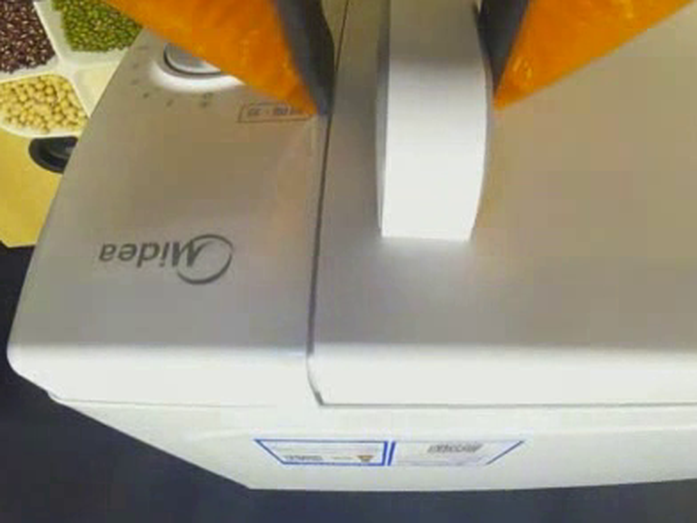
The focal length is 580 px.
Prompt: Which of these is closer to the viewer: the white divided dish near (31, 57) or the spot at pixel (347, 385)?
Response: The spot at pixel (347, 385).

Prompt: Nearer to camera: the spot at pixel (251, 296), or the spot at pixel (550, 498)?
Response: The spot at pixel (251, 296).

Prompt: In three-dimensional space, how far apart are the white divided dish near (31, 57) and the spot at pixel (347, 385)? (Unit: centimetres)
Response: 29 cm.

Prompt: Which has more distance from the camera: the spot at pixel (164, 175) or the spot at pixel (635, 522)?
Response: The spot at pixel (635, 522).

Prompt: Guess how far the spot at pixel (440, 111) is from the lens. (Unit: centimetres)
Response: 10 cm.

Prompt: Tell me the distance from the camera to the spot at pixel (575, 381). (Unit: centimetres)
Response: 10 cm.

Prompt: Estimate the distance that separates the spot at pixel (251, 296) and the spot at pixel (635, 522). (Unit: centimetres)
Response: 57 cm.

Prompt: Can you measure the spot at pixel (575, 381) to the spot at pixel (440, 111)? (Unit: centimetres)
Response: 6 cm.

